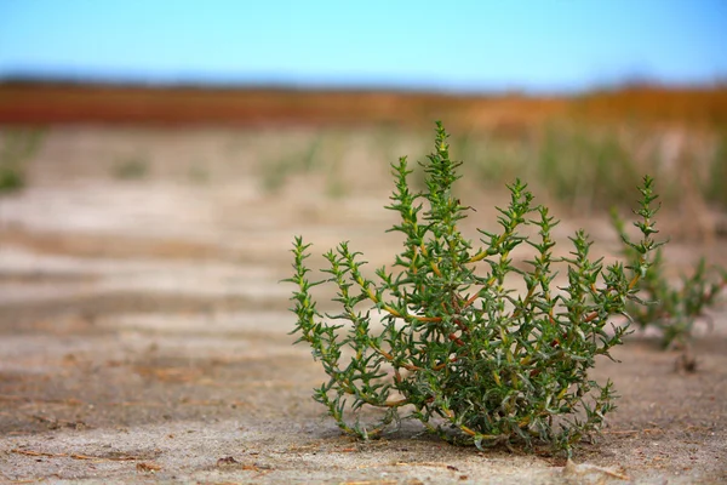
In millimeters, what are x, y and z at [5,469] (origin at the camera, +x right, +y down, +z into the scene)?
(-972, 617, 2627)

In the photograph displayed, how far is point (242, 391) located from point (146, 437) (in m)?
0.72

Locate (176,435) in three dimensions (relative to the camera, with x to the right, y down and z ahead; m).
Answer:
(-0.58, 0.60, 3.01)

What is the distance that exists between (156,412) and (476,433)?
1280 millimetres

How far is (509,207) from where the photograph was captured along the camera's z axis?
2.59 meters

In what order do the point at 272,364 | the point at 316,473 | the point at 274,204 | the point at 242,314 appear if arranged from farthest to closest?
the point at 274,204 → the point at 242,314 → the point at 272,364 → the point at 316,473

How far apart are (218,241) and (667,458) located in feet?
18.0

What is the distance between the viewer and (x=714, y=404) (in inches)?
136

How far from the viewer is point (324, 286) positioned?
6.00 m

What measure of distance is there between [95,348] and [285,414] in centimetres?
149

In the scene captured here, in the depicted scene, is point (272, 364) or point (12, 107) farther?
point (12, 107)

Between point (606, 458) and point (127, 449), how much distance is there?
1.37m

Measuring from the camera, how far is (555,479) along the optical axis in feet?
7.92

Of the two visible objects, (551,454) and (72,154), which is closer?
(551,454)

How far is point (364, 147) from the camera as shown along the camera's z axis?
17656 mm

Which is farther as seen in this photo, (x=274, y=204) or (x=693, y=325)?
(x=274, y=204)

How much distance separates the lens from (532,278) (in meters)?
2.61

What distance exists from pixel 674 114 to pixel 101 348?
642cm

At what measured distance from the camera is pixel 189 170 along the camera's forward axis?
47.2 feet

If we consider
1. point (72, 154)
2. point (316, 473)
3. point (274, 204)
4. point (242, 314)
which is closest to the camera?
point (316, 473)

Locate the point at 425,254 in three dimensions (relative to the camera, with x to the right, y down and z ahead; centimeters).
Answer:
(17, 3, 261)

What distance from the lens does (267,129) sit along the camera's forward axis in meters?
22.4

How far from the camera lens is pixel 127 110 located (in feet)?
79.0
